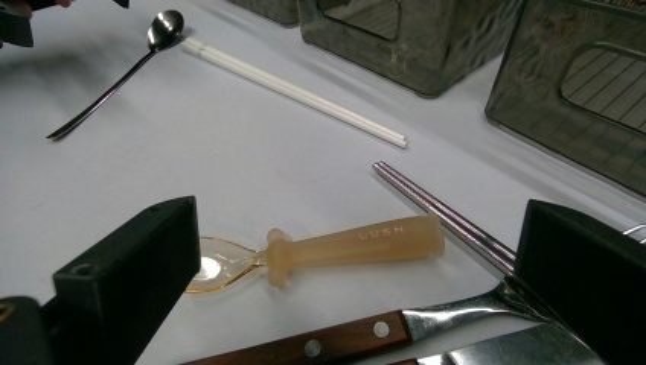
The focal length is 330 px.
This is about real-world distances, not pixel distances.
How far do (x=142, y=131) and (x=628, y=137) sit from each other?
0.935 ft

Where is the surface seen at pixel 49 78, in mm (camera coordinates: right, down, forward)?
(-254, -97, 305)

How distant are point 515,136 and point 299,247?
0.484 ft

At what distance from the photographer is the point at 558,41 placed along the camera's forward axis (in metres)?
0.155

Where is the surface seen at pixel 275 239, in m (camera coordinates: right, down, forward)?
(-0.022, 0.027, 0.155)

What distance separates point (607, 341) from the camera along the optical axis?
0.224 feet

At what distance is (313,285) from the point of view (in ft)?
0.489

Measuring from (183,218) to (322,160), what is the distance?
126 millimetres

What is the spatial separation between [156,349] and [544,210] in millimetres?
149

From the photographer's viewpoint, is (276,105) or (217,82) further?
(217,82)

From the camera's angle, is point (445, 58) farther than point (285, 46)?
No

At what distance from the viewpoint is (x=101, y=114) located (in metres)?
0.257

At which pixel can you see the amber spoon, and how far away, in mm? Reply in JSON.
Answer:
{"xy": [343, 247], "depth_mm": 148}

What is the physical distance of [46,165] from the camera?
22.2 centimetres

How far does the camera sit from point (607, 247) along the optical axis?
67 mm

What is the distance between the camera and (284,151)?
0.209 metres

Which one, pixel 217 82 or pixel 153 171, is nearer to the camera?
pixel 153 171

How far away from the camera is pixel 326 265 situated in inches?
6.10
